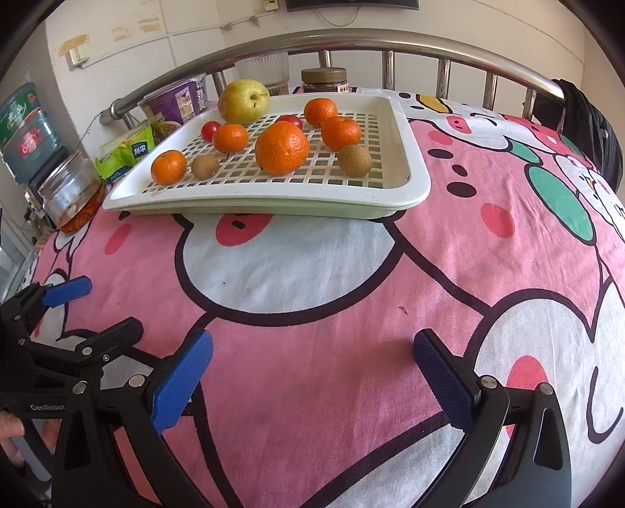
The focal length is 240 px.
- Which one is farther, camera-wise: the surface at (x=331, y=301) or the surface at (x=395, y=70)?
= surface at (x=395, y=70)
- Out of the surface at (x=253, y=287) and the surface at (x=406, y=72), which is closer in?
= surface at (x=253, y=287)
- Check which of the surface at (x=181, y=376) and the surface at (x=156, y=331) is farther from the camera.
= surface at (x=156, y=331)
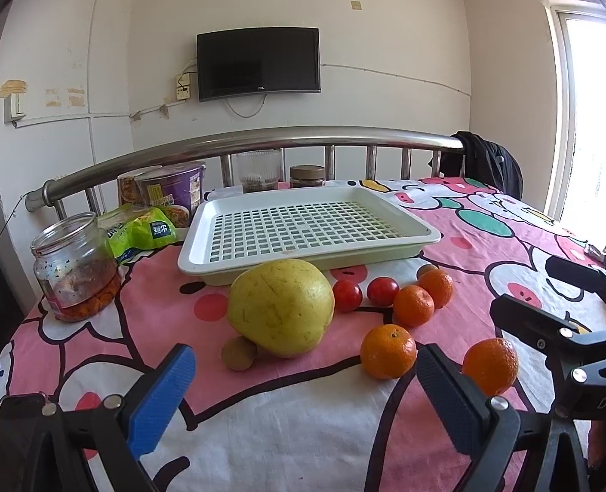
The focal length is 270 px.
- Which one is farther, camera-wise: the surface at (x=506, y=240) or the surface at (x=293, y=57)?
= surface at (x=293, y=57)
- Out of the surface at (x=519, y=320) and the surface at (x=362, y=213), which is closer in?
= surface at (x=519, y=320)
- Check which of the surface at (x=473, y=170) and the surface at (x=279, y=160) is farther from the camera.
= surface at (x=473, y=170)
